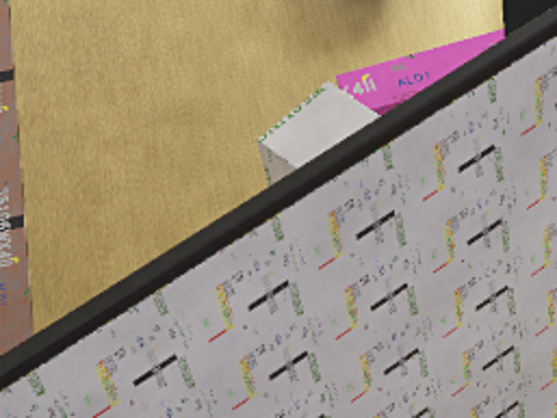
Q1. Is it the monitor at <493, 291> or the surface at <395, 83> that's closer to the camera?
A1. The monitor at <493, 291> is nearer.

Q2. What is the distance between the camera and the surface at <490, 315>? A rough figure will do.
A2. Depth: 85cm.

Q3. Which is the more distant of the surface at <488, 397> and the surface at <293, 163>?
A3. The surface at <293, 163>, I'd say.

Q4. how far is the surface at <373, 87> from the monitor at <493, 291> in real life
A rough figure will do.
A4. Straight line: 45cm.

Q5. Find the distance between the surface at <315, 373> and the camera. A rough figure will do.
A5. Roughly 78cm.

